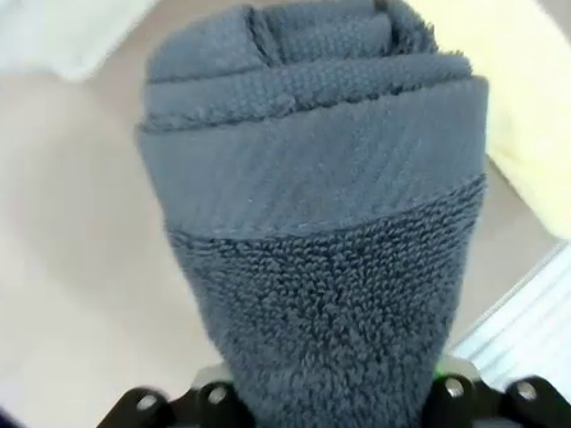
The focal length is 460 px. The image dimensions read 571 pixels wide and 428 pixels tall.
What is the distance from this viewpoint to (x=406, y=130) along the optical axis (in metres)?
0.071

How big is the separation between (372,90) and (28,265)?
0.333m

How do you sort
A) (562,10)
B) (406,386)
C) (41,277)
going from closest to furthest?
(406,386) → (562,10) → (41,277)

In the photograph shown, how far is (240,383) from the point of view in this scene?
9.8cm

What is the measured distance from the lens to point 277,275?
7.8cm

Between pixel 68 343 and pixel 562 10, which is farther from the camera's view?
pixel 68 343

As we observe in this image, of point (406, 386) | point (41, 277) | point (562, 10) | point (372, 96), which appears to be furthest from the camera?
point (41, 277)

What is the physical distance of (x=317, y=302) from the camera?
3.16 inches

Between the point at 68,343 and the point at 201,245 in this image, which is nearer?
the point at 201,245

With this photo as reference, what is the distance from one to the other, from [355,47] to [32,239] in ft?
1.036

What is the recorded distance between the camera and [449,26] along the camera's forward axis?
0.204m

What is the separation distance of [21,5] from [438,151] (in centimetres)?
17.6

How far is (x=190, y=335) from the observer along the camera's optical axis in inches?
13.12

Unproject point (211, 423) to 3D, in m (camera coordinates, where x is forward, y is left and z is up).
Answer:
(0.094, 0.017, -0.046)

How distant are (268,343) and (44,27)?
186mm

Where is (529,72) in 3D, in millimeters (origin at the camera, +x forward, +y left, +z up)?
(204, -122, 72)

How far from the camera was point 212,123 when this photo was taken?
0.237ft

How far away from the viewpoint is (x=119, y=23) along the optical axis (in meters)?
0.258

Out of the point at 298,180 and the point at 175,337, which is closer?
the point at 298,180

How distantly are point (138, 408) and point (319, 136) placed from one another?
0.076 m

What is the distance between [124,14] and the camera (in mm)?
252

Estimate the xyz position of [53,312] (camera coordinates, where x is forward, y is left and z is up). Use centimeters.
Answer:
(33.2, 18.5, -7.7)
